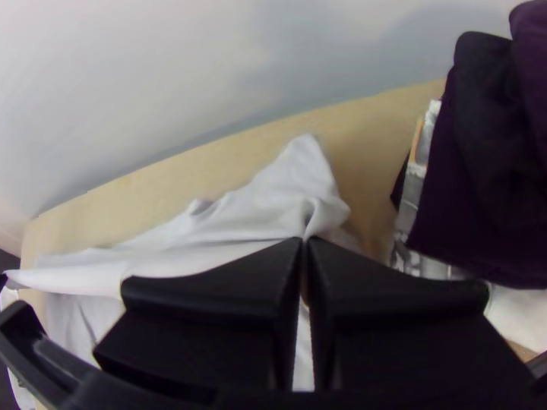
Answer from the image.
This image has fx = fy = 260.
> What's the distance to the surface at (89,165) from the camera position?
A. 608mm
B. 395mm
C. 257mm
B
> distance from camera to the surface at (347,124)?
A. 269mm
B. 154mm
A
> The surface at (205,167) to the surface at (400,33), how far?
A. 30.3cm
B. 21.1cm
A
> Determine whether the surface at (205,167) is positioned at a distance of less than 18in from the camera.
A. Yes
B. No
A
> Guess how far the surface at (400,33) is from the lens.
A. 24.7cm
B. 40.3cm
A
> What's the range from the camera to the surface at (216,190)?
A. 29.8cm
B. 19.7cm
A
